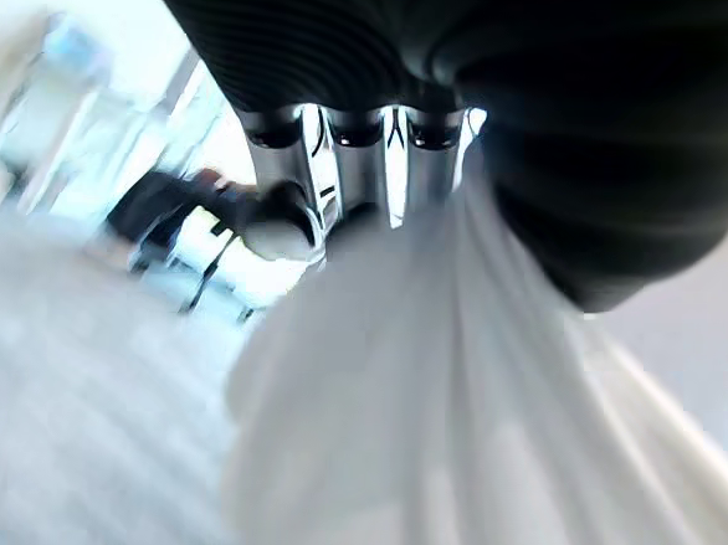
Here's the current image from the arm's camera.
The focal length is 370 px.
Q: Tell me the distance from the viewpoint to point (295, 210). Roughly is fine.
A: 14cm
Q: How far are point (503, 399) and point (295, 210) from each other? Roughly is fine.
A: 10cm
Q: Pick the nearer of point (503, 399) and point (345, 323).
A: point (503, 399)
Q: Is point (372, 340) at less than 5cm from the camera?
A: no
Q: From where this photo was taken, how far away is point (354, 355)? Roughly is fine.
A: 9cm
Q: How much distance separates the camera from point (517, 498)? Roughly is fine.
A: 7cm
